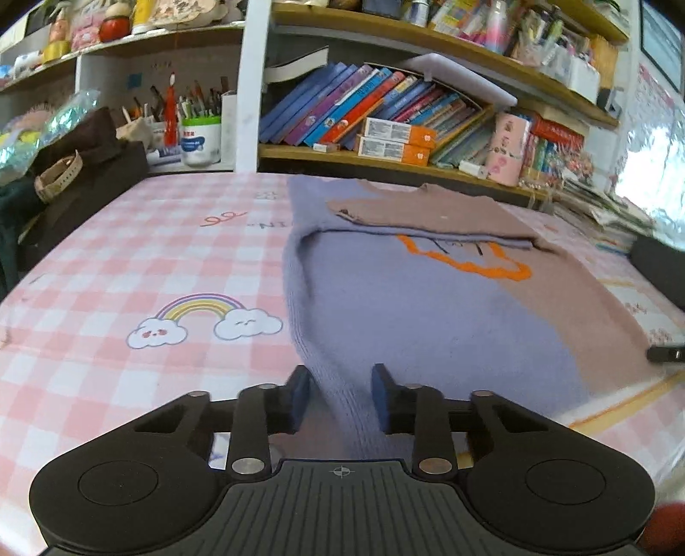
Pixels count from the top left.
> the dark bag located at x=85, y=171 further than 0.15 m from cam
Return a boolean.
True
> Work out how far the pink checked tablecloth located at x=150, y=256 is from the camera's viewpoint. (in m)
0.26 m.
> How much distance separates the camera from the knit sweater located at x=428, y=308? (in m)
0.23 m.
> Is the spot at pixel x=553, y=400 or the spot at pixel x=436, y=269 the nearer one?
The spot at pixel x=553, y=400.
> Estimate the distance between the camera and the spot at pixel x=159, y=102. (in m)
0.57 m.
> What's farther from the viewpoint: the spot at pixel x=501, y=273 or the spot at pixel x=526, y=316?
The spot at pixel x=501, y=273.
